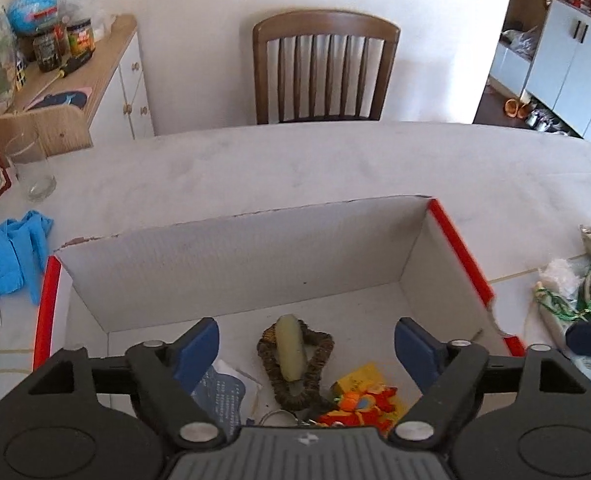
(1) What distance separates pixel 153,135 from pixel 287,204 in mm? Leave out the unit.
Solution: 848
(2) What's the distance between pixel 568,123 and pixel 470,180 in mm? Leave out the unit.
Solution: 2296
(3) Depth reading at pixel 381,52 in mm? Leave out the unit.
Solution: 1011
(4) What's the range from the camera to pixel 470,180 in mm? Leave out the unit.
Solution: 450
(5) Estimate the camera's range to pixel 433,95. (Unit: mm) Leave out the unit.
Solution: 1274
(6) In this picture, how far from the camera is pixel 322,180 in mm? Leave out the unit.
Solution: 431
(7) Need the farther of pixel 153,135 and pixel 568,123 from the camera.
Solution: pixel 568,123
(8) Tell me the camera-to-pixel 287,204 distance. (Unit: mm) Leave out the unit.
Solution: 401
